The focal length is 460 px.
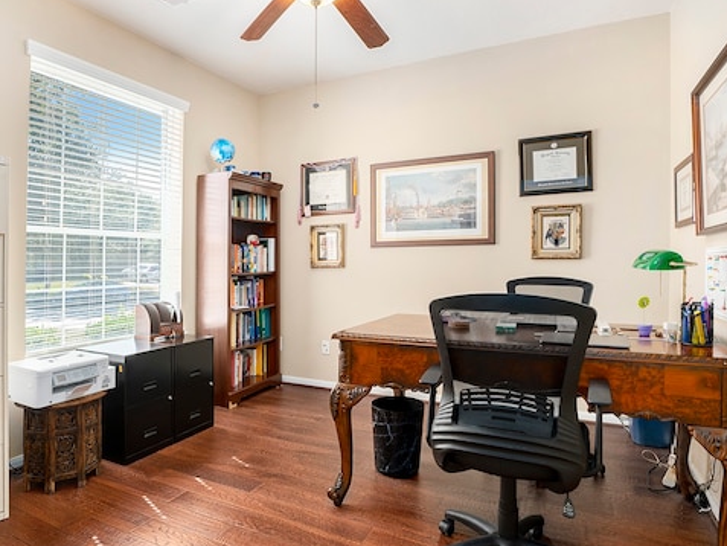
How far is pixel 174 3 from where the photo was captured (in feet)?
9.26

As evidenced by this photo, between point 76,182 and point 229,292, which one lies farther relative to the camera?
point 229,292

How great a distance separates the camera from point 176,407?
2881mm

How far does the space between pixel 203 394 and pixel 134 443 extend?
59cm

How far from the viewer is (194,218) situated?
146 inches

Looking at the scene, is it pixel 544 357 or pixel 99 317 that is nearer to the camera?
pixel 544 357

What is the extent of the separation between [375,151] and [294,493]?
282 cm

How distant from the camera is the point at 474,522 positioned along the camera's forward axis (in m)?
1.89

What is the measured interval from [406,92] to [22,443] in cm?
370

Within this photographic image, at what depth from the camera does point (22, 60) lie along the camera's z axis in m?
2.46

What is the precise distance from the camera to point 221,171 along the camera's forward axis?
3730 millimetres

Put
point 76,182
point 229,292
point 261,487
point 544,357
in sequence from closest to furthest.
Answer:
point 544,357 → point 261,487 → point 76,182 → point 229,292

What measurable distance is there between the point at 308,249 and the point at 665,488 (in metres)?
3.05

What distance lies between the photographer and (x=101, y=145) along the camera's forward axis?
2985 millimetres

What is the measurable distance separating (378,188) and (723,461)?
2.95 metres

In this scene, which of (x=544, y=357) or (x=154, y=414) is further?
(x=154, y=414)

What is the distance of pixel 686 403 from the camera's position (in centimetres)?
167

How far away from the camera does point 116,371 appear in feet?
8.44

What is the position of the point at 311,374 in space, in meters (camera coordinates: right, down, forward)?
(-0.50, 0.95, 4.30)

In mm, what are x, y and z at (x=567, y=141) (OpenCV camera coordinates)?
(1469, -960, 3421)

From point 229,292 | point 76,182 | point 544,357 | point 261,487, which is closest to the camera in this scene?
point 544,357

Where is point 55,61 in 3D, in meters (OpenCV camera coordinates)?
(-1.89, -1.30, 2.64)

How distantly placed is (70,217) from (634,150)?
150 inches
